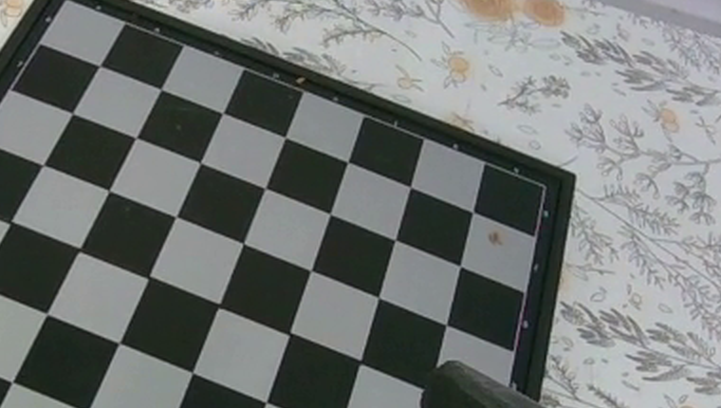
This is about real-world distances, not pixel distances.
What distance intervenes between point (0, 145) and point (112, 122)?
0.058 m

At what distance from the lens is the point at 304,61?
505 mm

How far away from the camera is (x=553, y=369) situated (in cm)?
44.5

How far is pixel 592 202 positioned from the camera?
0.514 meters

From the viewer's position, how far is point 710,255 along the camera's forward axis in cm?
52.0

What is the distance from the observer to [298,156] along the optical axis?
0.440 m

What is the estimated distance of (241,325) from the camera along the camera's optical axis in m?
0.378

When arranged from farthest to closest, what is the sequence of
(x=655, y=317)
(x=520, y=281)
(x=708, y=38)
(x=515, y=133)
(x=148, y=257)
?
(x=708, y=38)
(x=515, y=133)
(x=655, y=317)
(x=520, y=281)
(x=148, y=257)

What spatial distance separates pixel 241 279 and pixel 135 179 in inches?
2.94

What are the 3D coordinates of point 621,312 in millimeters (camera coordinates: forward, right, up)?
(479, 138, -60)

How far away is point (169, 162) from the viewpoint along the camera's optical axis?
413 mm

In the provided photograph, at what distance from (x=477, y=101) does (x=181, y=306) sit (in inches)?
9.56

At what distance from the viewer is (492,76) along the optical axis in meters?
0.545

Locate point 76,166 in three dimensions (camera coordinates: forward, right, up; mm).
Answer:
(395, -141, 20)

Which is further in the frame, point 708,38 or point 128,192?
point 708,38

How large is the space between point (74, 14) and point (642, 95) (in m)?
0.359

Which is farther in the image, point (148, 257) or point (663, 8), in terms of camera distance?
point (663, 8)

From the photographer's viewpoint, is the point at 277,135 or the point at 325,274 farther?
the point at 277,135

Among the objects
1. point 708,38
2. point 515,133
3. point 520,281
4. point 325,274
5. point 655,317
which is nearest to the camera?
point 325,274

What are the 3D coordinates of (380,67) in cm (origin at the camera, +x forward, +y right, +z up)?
(52.1, 0.9, 8.2)

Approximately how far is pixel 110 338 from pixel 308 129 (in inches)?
6.38

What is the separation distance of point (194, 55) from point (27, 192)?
127 mm

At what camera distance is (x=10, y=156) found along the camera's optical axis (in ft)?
1.267
